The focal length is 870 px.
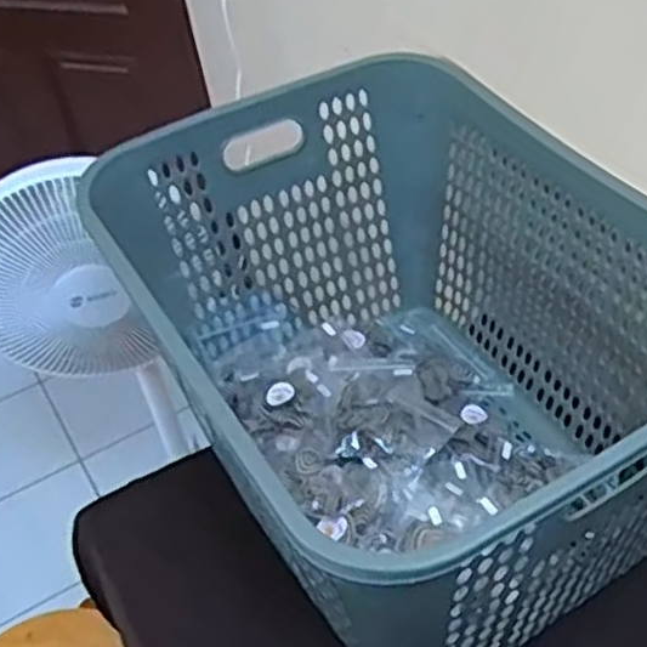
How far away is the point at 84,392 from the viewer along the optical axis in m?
2.048

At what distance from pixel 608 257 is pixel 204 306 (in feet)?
1.463

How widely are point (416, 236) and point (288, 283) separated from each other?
0.174 metres

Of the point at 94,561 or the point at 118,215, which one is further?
the point at 94,561

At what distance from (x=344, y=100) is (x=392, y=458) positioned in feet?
1.295

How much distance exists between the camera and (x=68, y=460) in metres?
2.085

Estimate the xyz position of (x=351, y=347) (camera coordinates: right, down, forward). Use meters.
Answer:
(0.035, 0.029, 1.038)

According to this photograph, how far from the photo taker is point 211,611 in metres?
0.949

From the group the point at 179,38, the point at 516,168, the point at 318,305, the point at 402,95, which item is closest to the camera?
the point at 516,168

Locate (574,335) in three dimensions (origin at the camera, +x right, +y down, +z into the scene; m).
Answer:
(0.273, 0.013, 0.925)

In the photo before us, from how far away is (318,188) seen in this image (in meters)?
1.009

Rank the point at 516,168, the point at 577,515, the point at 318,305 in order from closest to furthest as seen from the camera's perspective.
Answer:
the point at 577,515 < the point at 516,168 < the point at 318,305

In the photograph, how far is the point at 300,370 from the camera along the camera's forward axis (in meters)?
0.969

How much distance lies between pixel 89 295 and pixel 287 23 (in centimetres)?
47.9

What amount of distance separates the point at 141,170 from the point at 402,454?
15.12 inches

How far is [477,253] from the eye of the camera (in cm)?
102.7

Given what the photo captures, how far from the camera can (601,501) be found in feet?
1.979

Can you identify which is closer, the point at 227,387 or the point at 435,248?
the point at 227,387

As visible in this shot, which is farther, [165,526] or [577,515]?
[165,526]

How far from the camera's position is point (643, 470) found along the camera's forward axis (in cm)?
61.4

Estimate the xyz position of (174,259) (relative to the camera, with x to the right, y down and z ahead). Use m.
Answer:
(-0.158, -0.069, 0.954)

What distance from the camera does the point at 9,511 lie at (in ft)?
6.568

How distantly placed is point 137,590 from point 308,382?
0.992 feet
